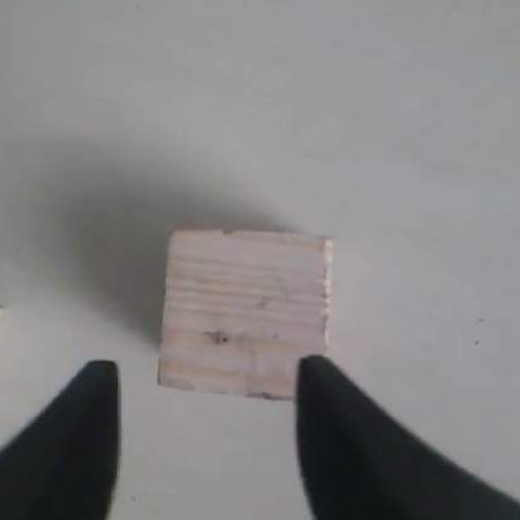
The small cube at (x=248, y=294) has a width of 49 mm.
